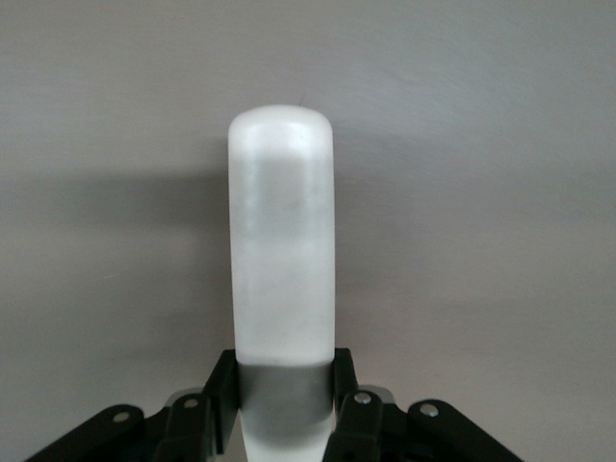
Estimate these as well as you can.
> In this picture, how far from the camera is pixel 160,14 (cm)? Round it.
Its depth is about 18 centimeters.
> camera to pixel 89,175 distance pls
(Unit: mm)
Maybe 201 millimeters.
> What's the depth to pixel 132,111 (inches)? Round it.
I'd estimate 8 inches.
